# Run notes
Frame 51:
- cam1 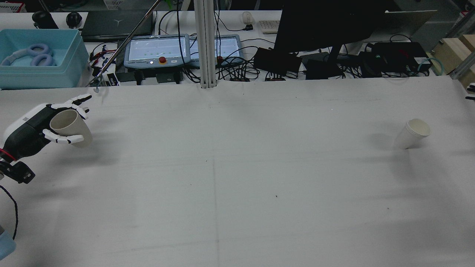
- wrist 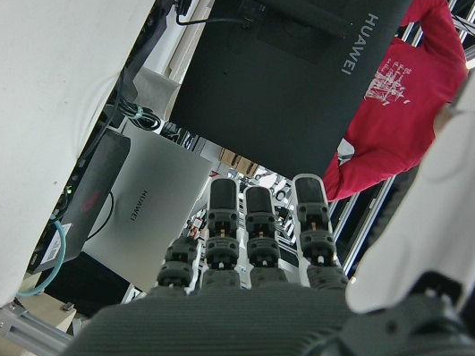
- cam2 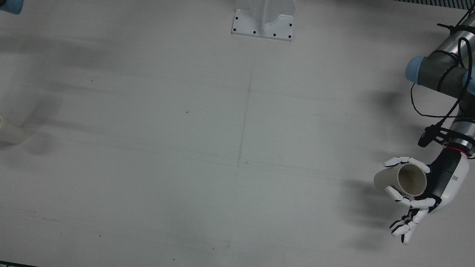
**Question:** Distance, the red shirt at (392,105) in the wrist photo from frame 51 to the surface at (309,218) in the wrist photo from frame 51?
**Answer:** 117.6 cm

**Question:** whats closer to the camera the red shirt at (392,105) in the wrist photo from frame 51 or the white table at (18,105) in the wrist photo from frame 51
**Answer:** The white table

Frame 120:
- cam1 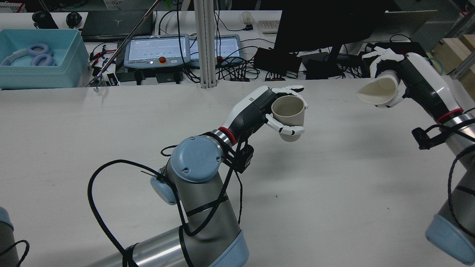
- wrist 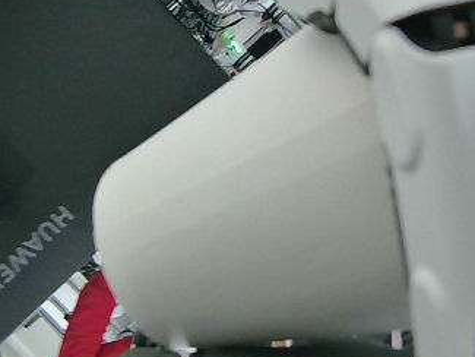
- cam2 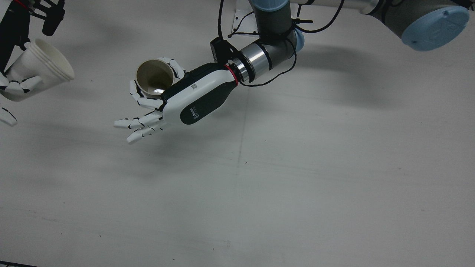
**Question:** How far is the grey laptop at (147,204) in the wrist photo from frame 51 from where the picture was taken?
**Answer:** 86.5 cm

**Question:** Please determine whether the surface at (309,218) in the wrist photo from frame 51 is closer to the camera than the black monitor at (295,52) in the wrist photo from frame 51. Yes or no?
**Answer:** Yes

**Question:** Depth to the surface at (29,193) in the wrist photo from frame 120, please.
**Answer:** 67.1 cm

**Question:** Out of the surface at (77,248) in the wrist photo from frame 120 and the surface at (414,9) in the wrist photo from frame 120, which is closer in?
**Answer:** The surface at (414,9) in the wrist photo from frame 120

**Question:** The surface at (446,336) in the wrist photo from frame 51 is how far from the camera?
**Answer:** 7.0 cm

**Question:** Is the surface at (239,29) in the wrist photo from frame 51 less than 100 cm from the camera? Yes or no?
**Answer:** Yes

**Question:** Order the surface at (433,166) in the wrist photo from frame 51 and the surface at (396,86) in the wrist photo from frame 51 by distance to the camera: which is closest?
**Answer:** The surface at (433,166) in the wrist photo from frame 51

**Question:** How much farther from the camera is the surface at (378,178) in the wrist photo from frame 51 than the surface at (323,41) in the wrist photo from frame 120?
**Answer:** 119.5 cm

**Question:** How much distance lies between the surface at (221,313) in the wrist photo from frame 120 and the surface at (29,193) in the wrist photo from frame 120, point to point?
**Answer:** 58.5 cm

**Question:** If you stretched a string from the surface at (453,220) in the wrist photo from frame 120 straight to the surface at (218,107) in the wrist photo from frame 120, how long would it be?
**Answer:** 5.5 cm

